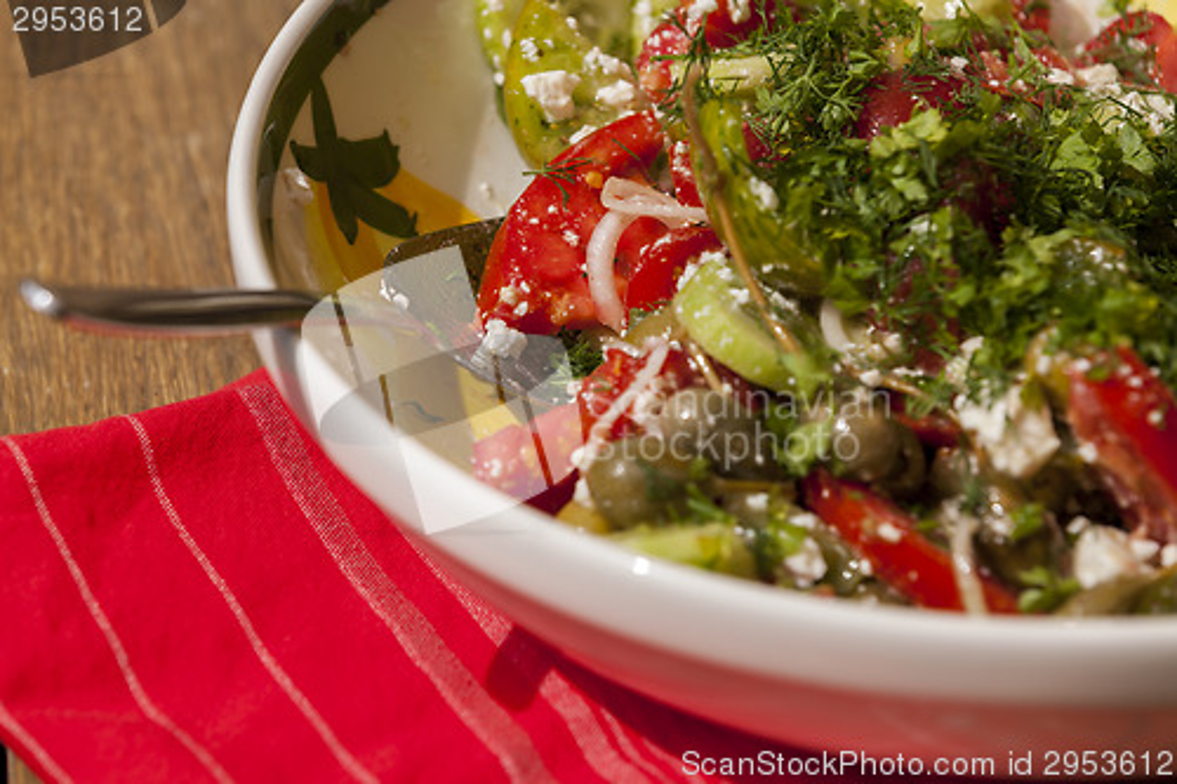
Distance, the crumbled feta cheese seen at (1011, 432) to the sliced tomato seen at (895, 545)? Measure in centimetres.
That's roughly 3 centimetres.
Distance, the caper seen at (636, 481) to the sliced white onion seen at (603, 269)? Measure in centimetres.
That's roughly 9 centimetres.
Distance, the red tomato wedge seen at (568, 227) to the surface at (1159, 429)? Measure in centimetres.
That's roughly 14 centimetres.
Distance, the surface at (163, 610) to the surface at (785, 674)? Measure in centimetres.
That's roughly 14 centimetres.
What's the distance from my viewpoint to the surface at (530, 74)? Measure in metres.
0.43 metres, roughly.
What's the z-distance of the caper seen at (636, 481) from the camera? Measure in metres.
Around 0.31 metres.
